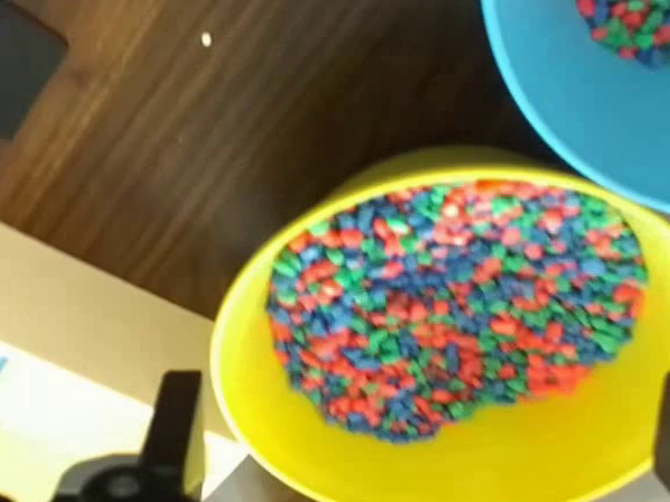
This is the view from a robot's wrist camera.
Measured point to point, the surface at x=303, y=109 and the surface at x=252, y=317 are 8.0 cm apart.
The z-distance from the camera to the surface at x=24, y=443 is 42.7 cm.
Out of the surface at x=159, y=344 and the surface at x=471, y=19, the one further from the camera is the surface at x=159, y=344.
